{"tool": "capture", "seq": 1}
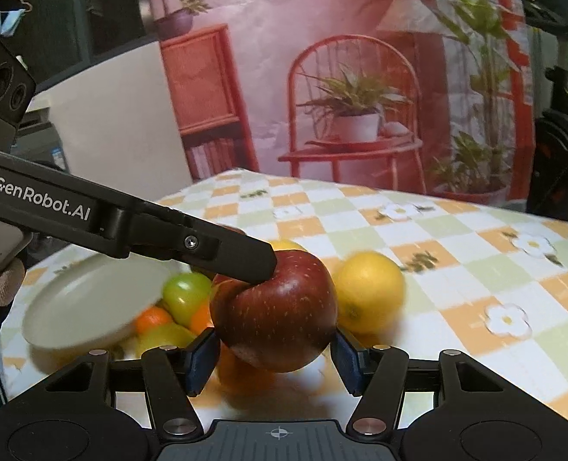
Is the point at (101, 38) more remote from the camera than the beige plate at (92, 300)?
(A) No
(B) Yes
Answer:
B
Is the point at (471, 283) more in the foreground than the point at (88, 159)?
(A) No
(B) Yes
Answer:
B
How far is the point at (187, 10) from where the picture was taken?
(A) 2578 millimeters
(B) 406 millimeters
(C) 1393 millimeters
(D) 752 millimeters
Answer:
D
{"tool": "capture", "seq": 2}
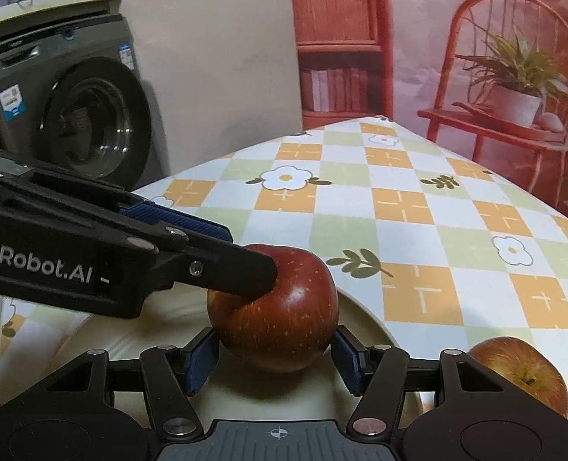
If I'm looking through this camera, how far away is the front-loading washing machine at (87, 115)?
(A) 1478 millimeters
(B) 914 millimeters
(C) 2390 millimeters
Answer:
B
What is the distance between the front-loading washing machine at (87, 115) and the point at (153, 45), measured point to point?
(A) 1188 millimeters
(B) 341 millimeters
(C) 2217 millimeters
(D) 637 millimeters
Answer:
B
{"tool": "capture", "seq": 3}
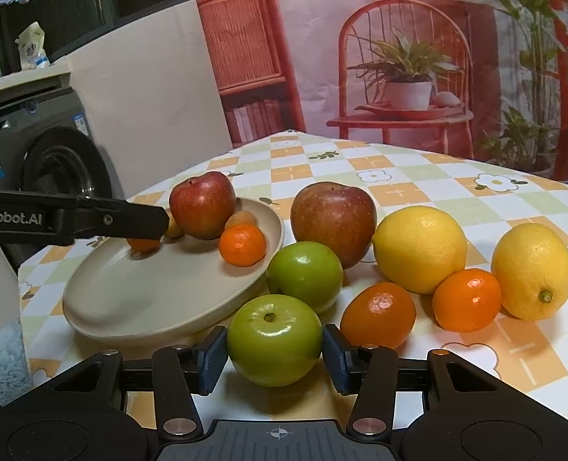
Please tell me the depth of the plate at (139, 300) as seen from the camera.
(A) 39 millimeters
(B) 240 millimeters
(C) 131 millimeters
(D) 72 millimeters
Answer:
B
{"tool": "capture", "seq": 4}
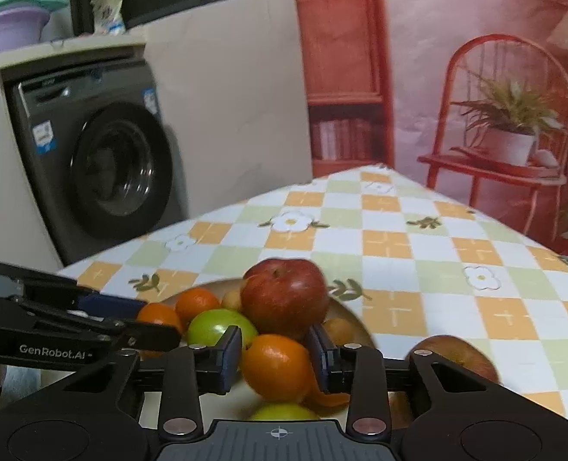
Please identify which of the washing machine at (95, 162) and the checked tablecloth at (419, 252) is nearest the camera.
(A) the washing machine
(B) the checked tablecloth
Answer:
B
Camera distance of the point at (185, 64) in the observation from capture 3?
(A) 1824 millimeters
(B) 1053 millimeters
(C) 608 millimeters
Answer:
B
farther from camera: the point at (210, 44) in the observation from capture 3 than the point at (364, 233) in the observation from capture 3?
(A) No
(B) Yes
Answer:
B
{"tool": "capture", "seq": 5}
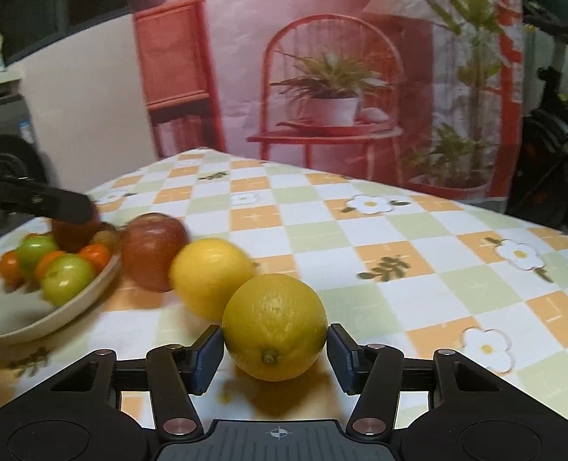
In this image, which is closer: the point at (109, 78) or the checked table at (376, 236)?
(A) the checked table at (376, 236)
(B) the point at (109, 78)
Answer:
A
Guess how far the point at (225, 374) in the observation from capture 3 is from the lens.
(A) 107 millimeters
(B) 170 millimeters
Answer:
B
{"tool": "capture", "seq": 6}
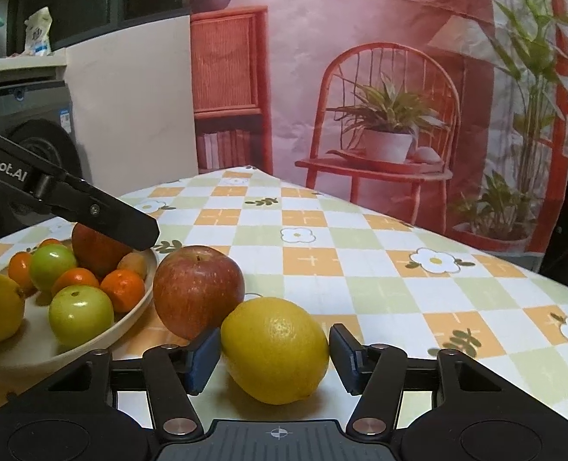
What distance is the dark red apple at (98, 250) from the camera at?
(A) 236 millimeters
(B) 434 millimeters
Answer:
A
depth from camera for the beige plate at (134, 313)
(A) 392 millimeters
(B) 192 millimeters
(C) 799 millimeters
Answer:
B
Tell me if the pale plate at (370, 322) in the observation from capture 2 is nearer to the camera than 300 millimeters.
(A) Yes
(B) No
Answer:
A
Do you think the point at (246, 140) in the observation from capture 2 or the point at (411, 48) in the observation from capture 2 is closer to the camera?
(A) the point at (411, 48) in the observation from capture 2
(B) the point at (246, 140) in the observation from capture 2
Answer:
A
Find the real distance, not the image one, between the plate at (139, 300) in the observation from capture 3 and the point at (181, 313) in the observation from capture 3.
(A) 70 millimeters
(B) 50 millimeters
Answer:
B
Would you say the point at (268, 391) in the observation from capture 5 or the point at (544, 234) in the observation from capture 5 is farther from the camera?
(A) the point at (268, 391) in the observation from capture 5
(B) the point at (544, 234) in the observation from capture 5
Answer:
B
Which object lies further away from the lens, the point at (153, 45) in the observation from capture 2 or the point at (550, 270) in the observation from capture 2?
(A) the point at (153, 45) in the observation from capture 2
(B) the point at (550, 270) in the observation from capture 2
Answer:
A
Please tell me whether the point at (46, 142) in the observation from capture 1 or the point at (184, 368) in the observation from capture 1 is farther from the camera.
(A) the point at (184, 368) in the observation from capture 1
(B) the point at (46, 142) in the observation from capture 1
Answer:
B
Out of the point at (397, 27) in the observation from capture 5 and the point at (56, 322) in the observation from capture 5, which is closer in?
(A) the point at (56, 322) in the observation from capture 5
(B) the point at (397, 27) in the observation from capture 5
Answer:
A
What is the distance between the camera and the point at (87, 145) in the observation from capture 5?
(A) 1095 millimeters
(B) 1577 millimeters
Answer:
A
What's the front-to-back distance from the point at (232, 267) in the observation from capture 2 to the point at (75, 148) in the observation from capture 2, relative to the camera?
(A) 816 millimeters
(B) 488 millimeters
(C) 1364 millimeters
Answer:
A
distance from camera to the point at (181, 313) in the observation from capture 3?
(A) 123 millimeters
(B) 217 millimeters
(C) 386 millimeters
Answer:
B
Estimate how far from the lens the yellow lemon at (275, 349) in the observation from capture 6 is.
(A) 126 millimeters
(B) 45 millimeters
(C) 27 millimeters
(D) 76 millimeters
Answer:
A
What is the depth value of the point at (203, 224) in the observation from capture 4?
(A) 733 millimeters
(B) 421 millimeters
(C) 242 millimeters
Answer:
B
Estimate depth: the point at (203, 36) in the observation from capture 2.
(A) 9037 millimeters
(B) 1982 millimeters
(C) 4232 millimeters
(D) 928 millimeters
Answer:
D
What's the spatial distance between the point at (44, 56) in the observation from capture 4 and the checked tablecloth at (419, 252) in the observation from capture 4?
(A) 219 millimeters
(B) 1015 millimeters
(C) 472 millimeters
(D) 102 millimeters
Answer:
B
